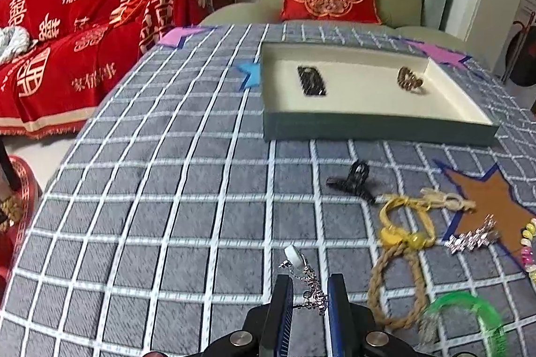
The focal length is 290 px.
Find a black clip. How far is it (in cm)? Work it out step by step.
Pixel: (353, 185)
Opposite edges: (350, 194), (362, 161)
Size in the image = sqrt((362 - 350)^2 + (194 - 161)^2) = 35 px
Physical size: about 3.1 cm
Distance = focal length * physical size / size in the image = 290 * 3.1 / 35 = 25.7 cm
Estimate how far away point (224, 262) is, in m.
0.192
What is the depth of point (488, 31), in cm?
102.1
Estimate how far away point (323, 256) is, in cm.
20.4
